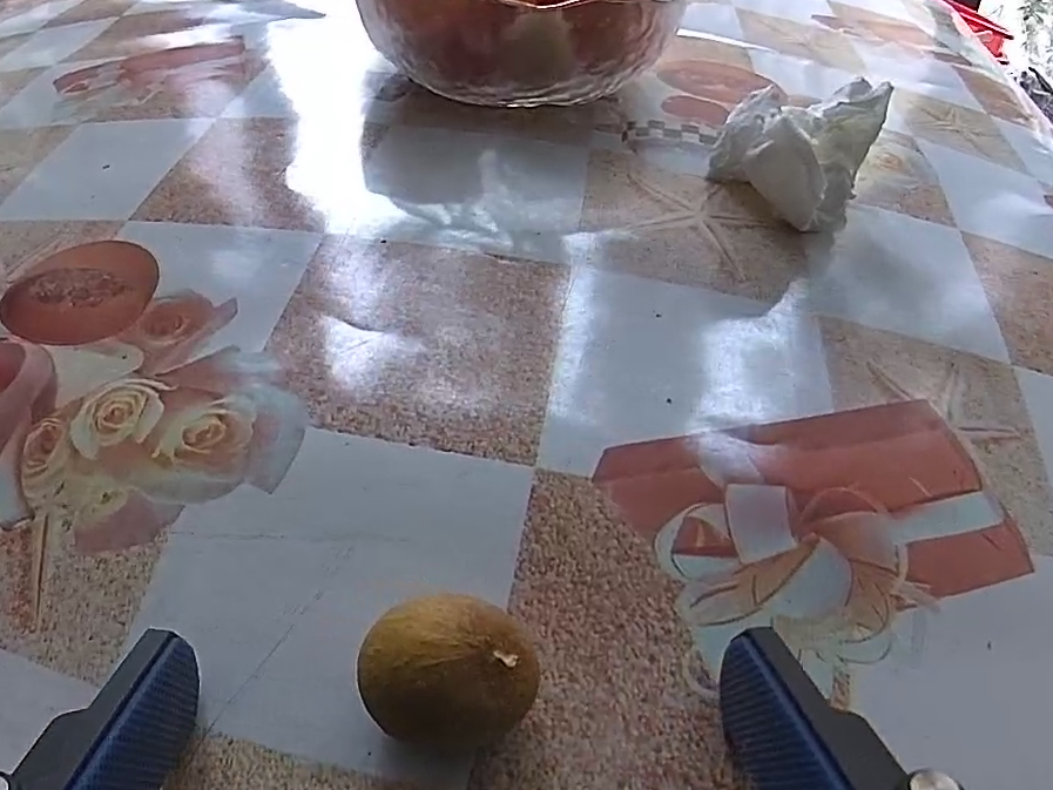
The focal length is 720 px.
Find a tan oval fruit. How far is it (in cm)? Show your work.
Pixel: (449, 673)
Opposite edges: (358, 650), (537, 694)
Size in the image = sqrt((537 - 358)^2 + (694 - 650)^2) = 184 px
Actual size: about 2.7 cm
Depth = focal length * actual size / size in the image = 720 * 2.7 / 184 = 10.6 cm
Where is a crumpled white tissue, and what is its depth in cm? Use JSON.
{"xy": [802, 152], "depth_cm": 16.2}
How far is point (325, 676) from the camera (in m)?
0.116
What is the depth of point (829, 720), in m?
0.082
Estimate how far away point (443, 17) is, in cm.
18.9
